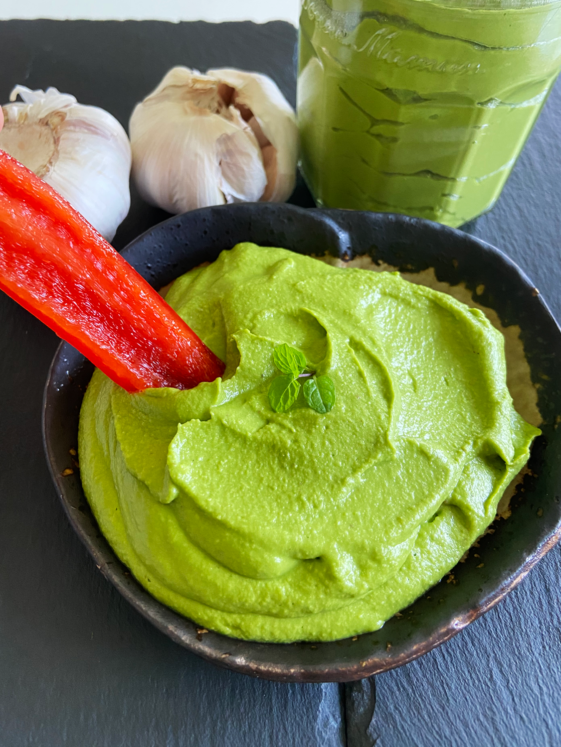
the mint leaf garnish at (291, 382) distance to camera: 17 cm
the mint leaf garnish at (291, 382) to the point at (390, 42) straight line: 9 cm
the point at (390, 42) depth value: 18 cm
